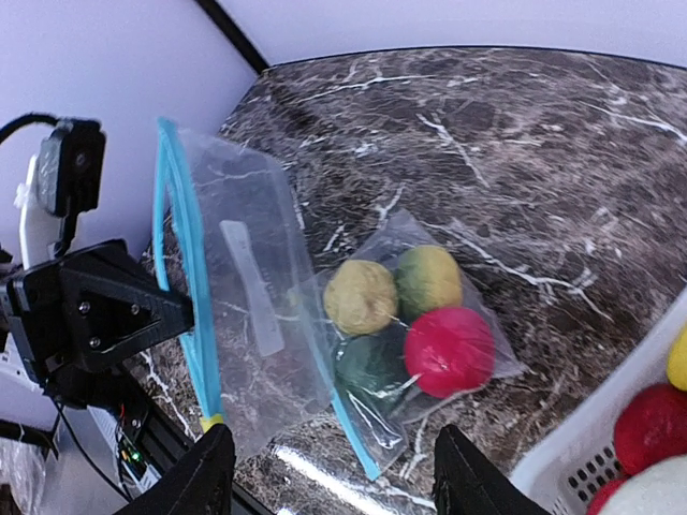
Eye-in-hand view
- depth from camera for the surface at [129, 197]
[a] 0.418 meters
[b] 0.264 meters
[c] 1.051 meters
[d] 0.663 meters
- [d]
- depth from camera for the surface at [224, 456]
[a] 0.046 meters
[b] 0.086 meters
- [b]
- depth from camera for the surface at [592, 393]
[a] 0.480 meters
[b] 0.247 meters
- [b]
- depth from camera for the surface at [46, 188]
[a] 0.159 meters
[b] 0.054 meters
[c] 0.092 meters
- [a]
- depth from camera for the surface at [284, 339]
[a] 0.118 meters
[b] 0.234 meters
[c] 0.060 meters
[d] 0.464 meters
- [b]
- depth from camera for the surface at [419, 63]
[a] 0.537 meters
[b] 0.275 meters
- [a]
